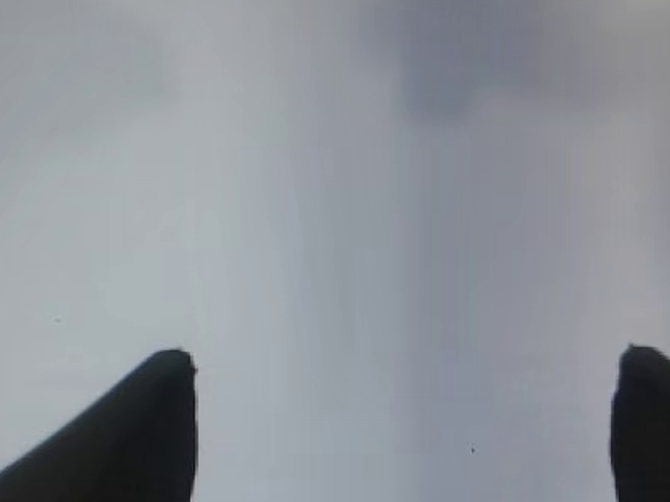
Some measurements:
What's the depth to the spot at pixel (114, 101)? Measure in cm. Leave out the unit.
26.5

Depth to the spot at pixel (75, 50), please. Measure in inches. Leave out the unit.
10.3

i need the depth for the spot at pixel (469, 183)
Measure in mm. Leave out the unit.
278

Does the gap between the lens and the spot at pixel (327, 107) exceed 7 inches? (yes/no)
yes

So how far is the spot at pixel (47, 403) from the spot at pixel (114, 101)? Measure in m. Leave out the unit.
0.104

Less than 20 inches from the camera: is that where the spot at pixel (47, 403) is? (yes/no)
yes

